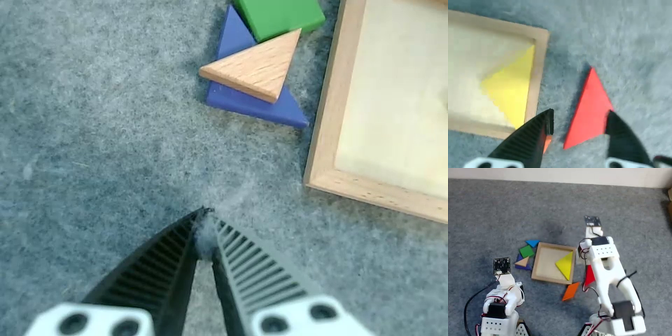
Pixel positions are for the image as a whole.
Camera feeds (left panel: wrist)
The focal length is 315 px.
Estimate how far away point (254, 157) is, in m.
0.144
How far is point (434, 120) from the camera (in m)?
0.153
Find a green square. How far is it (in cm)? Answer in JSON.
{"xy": [276, 14], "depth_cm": 14.5}
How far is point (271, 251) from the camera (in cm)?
9.7
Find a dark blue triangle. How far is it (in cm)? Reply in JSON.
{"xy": [241, 98], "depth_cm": 13.7}
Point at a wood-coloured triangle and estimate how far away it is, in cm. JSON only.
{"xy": [259, 66], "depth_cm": 13.2}
